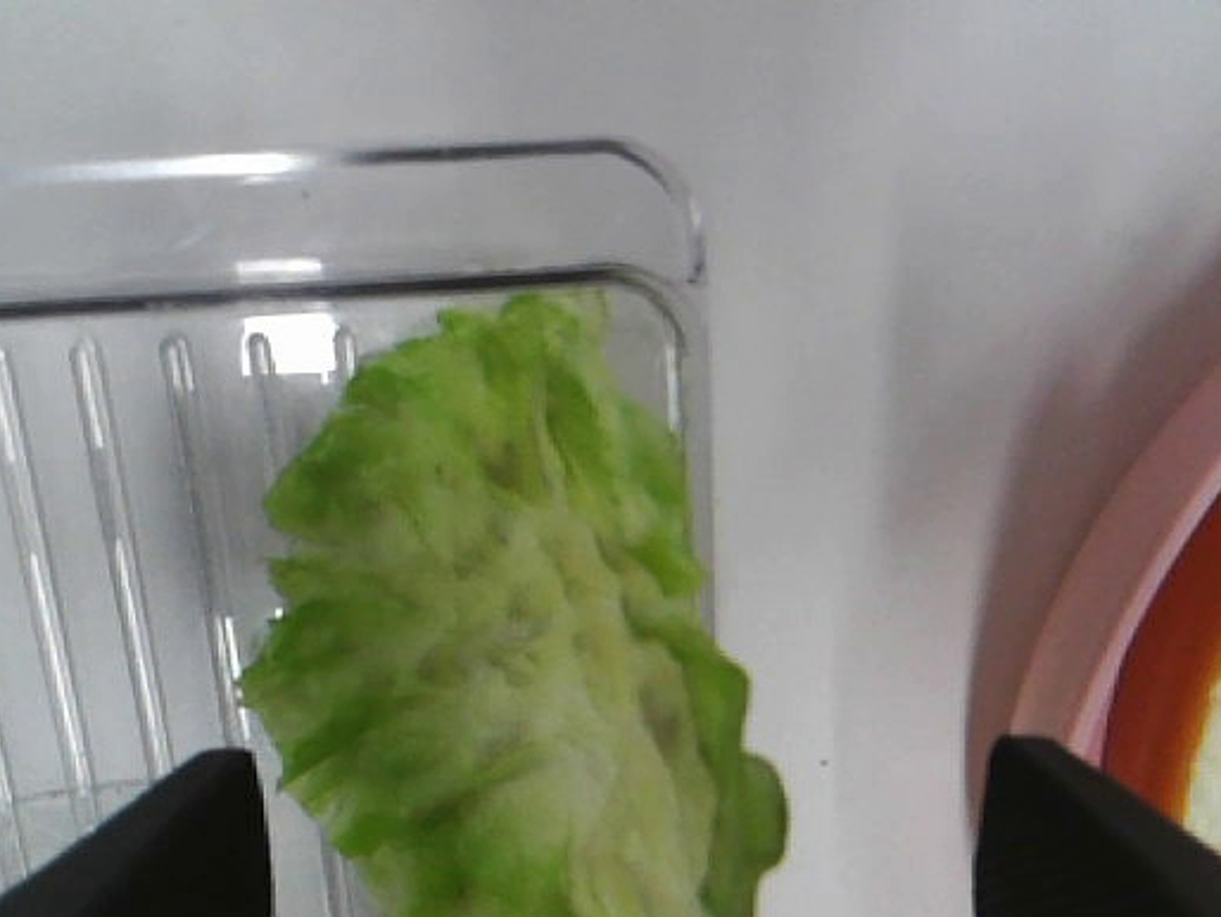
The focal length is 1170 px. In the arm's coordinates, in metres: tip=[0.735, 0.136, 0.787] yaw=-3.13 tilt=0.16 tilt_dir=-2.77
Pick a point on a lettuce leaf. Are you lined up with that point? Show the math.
Lettuce leaf: at (504, 690)
Where the gripper would land: (593, 738)
Gap right in the image ≈ -0.009 m
Gap up in the image ≈ -0.004 m
Image right, in the arm's axes = (cos(yaw), sin(yaw)) = (cos(-3.13), sin(-3.13)) = (-1.000, -0.012)
Image up, in the arm's axes = (-sin(yaw), cos(yaw)) = (0.012, -1.000)
Move = gap right × image right + gap up × image up = -0.009 × (-1.000, -0.012) + (-0.004) × (0.012, -1.000) = (0.009, 0.004) m
Goal = tip + move = (0.735, 0.136) + (0.009, 0.004) = (0.744, 0.140) m
Length of the move = √(0.009² + 0.004²) = 0.010 m
Lined up (within 0.02 m)? 0.010 < 0.02, so yes
